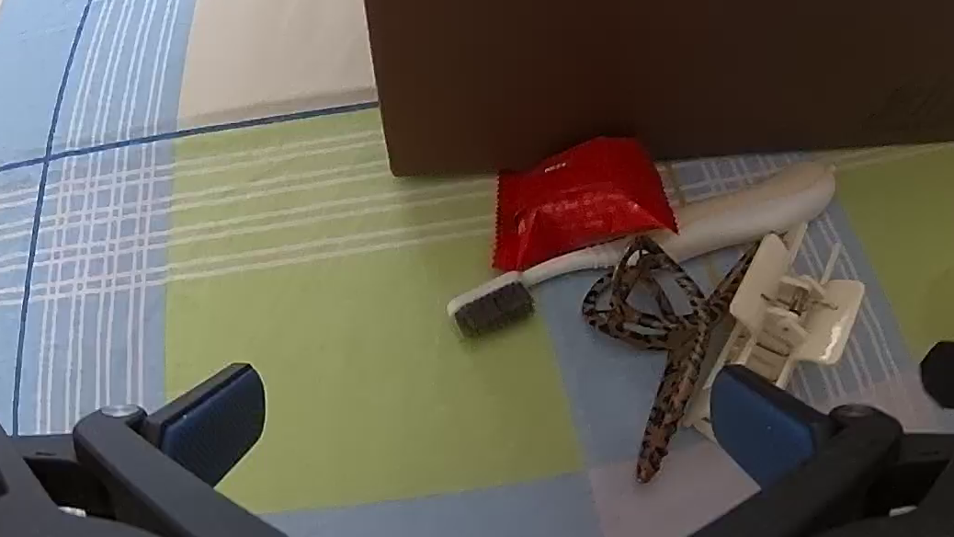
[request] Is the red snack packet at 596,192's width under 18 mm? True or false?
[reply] False
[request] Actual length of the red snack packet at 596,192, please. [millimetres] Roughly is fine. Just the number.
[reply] 66
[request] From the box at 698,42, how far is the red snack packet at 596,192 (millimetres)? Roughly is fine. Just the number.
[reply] 65
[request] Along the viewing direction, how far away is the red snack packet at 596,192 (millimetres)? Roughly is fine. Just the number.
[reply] 245
